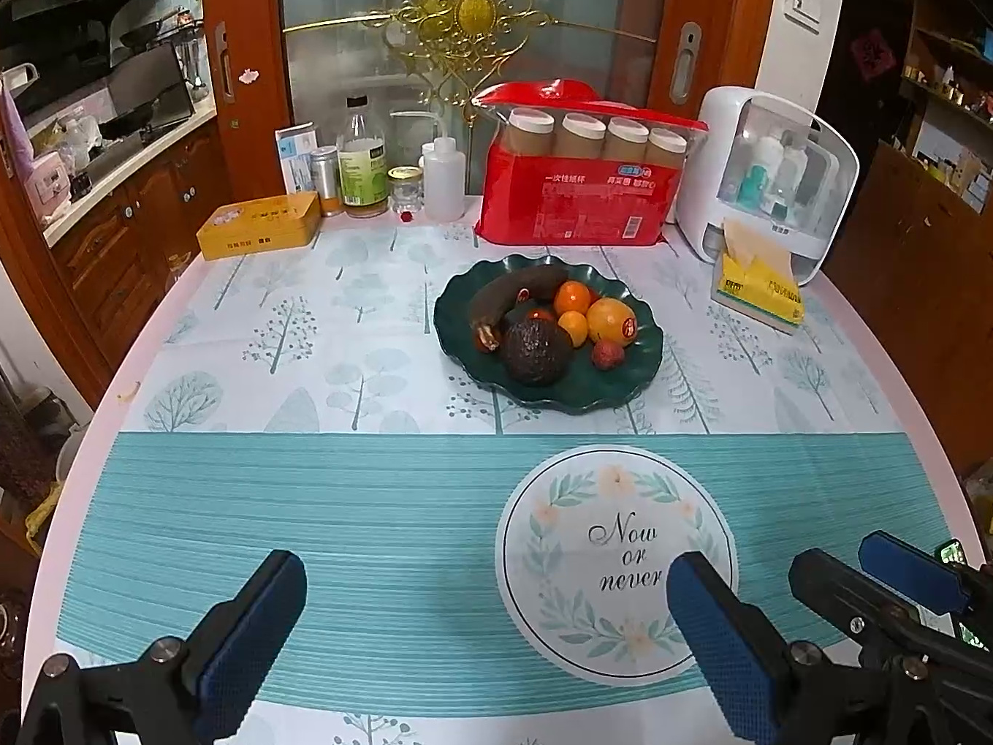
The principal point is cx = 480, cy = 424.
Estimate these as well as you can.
Operator: Give me the signed offset of the red package from the camera along each of the axes x forward, y left, z up, in millimetres.
Robot: (523, -75, 296)
Operator: Hey, could you tell me where the avocado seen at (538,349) sits relative to the gripper camera? Give me x, y, z in millimetres, with the axes defined as x forward, y left, z up.
Robot: (382, -50, 70)
